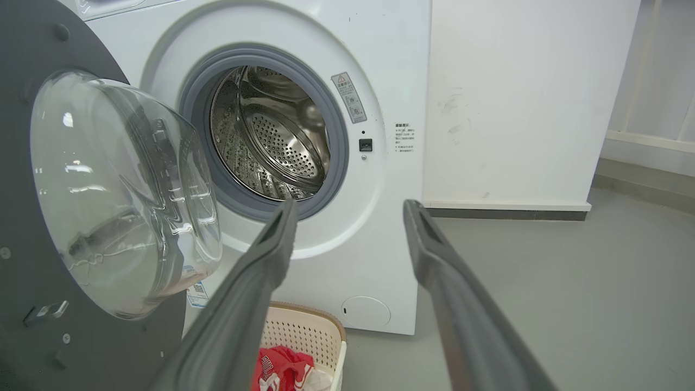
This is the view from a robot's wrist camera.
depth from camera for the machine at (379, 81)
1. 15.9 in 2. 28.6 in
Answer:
1
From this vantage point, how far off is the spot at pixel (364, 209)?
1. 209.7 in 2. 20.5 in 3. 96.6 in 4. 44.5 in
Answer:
2
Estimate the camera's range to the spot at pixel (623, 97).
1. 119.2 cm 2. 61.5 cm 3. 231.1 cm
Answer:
1
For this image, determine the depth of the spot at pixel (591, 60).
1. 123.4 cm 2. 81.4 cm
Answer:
2
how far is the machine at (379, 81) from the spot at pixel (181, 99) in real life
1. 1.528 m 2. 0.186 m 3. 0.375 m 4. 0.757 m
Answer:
3
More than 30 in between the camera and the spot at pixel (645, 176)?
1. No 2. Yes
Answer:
2
